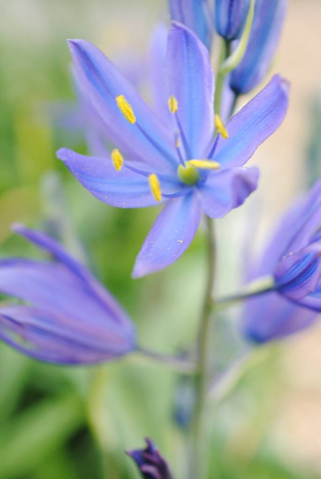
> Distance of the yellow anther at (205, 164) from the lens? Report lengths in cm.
19.4 centimeters
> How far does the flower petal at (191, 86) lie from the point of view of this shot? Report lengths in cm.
19.4 centimeters
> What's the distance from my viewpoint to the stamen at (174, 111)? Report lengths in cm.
19.6 centimeters
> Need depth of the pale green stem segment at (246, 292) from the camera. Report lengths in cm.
21.1 centimeters
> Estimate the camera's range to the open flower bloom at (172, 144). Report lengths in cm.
20.6 centimeters
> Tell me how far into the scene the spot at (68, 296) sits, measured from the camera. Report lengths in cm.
21.6 centimeters
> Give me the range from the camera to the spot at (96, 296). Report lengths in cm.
22.0 centimeters
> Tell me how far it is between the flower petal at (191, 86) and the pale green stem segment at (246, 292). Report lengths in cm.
4.6 centimeters
